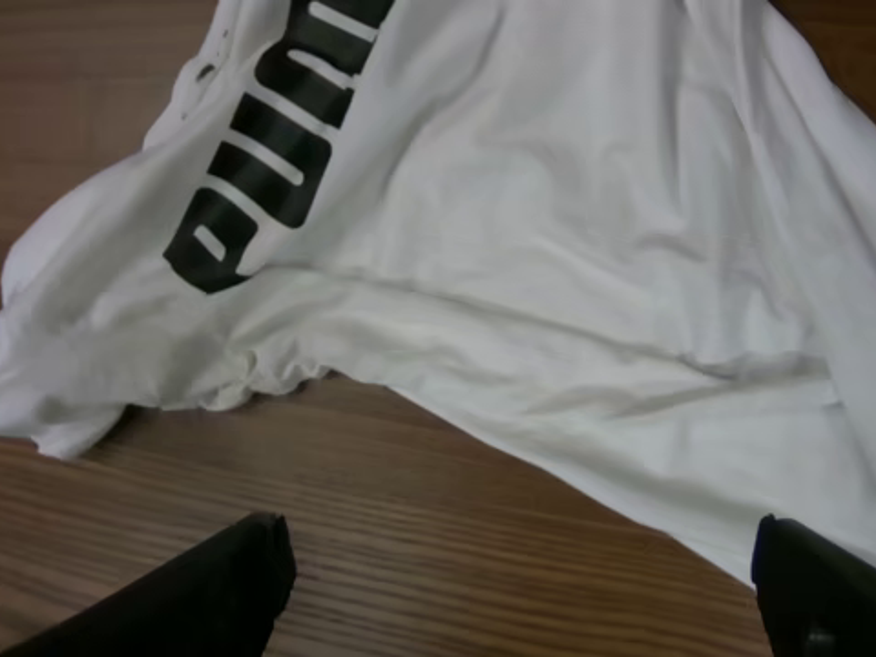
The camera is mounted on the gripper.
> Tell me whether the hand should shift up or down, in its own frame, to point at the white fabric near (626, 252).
Down
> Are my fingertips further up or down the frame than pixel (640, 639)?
Up
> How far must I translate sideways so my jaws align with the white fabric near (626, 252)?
Right 53 mm
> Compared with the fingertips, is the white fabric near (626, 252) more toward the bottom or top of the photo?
Top
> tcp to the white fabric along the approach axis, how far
227 mm
